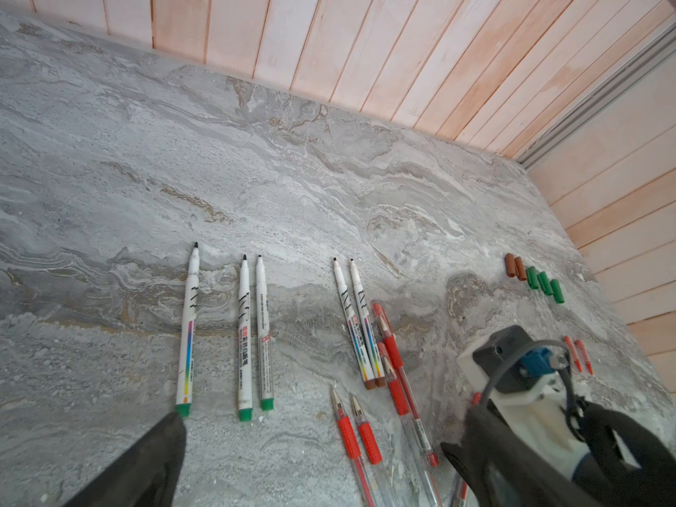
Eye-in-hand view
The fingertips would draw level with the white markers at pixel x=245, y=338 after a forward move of 4.7 inches.
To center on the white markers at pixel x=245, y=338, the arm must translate left.
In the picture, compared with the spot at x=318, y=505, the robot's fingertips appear higher.
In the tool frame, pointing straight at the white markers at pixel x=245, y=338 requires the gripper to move down.
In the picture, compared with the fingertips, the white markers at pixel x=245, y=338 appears higher.
